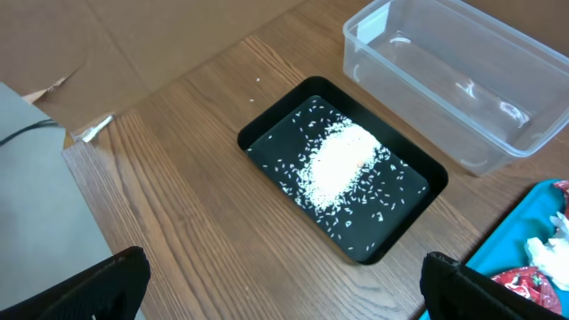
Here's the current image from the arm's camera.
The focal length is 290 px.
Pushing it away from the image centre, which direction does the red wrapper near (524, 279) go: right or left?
right
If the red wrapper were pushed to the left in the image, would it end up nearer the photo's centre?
yes
